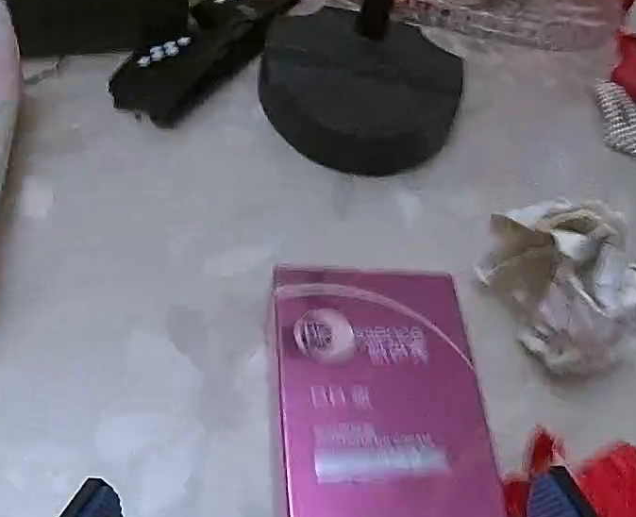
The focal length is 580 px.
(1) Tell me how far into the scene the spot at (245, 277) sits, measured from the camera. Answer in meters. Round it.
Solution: 0.20
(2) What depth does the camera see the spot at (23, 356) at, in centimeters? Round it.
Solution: 17
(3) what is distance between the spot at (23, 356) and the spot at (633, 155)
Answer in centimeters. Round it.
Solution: 32
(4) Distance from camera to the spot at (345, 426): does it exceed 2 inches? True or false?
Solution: true
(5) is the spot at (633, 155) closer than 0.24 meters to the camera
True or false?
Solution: false
